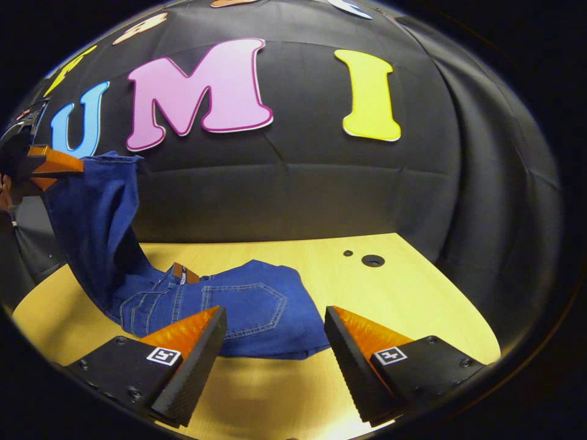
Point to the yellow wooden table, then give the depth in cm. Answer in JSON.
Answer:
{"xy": [403, 288], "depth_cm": 31.7}

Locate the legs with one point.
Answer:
(92,225)

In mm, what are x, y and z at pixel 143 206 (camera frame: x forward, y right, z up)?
(442, -427, 47)

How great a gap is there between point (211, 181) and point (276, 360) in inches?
17.08

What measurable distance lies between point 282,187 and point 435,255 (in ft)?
2.094

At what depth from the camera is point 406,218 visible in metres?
0.522

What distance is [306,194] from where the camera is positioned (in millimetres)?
469

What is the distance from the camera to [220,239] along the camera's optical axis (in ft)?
1.744

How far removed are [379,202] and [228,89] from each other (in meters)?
0.484

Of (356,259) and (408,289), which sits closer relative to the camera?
(408,289)

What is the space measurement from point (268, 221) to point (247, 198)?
0.089 m

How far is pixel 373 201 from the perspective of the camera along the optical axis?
489 mm

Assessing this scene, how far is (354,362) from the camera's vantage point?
6.9 cm

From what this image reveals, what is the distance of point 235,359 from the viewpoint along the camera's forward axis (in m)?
0.192

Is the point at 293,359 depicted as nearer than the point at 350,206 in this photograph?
Yes

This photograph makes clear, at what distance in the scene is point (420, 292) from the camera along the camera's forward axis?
29.4cm

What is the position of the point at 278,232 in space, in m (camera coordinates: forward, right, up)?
(0.529, -0.040, -0.039)

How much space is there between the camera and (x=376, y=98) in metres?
0.352
